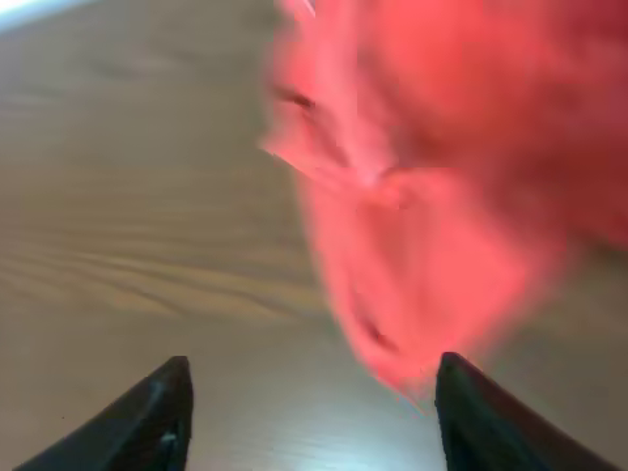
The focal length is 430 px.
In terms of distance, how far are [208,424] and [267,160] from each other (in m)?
0.194

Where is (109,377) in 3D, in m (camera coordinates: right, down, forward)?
(-0.163, 0.113, 0.336)

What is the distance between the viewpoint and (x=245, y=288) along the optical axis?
0.305m

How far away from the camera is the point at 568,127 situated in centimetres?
24.5

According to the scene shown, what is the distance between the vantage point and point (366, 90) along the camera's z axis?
0.299m

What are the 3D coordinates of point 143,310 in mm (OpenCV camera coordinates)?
(-136, 60, 337)

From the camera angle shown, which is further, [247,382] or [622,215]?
[247,382]

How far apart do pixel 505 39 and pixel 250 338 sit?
0.849ft

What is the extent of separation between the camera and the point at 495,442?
67mm

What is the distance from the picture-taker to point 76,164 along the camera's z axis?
407 millimetres

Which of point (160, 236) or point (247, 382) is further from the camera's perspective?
point (160, 236)

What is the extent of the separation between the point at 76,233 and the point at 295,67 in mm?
247

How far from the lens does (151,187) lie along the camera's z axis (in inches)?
14.23

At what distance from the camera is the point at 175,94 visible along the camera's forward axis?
37.3 cm

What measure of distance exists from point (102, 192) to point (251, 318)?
197 millimetres

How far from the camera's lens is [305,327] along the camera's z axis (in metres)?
0.281

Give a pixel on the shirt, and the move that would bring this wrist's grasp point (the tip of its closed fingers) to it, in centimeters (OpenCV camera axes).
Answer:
(446, 196), offset (8.3, -5.8, 16.8)

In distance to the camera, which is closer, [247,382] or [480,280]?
[480,280]
